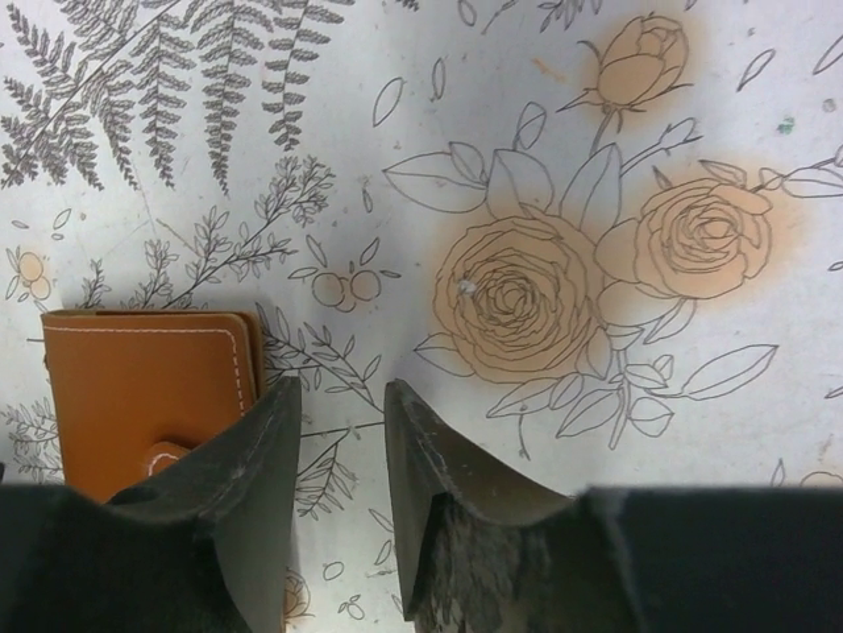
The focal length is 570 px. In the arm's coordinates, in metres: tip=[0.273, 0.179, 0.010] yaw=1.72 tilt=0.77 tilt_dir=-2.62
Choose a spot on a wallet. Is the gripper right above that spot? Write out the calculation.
Wallet: at (156, 372)
Going straight down, the gripper lands at: (352, 385)
Error right in the picture ≈ -0.050 m
Error up in the picture ≈ 0.004 m
Picture right, in the arm's axes = (cos(yaw), sin(yaw)) = (cos(1.72), sin(1.72)) = (-0.149, 0.989)
Picture up, in the arm's axes = (-sin(yaw), cos(yaw)) = (-0.989, -0.149)
Move = error right · picture right + error up · picture up = -0.050 · (-0.149, 0.989) + 0.004 · (-0.989, -0.149) = (0.003, -0.050) m
New position = tip + move = (0.273, 0.179) + (0.003, -0.050) = (0.276, 0.129) m
Length of the move = √(0.003² + (-0.050)²) = 0.050 m
Lined up (within 0.02 m)? 0.050 ≥ 0.02, so no
